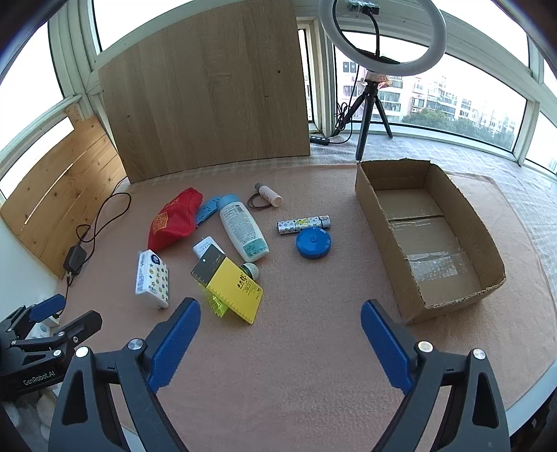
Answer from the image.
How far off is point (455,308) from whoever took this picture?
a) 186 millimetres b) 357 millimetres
a)
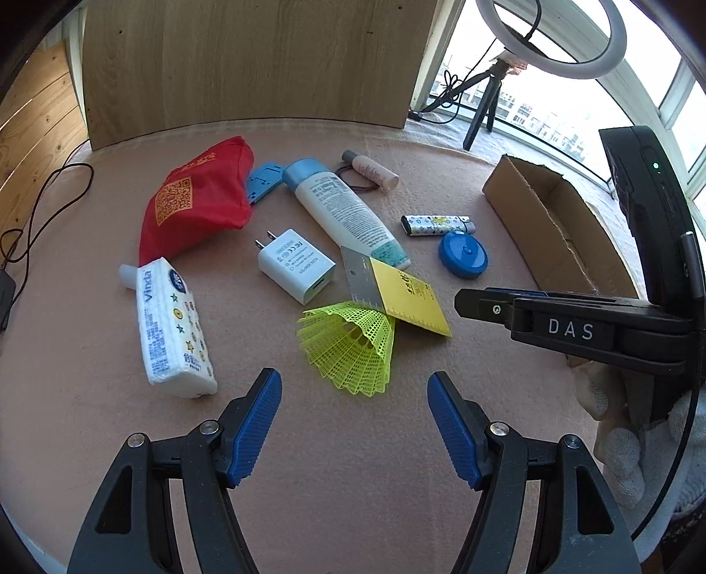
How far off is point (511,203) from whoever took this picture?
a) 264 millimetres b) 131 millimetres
a)
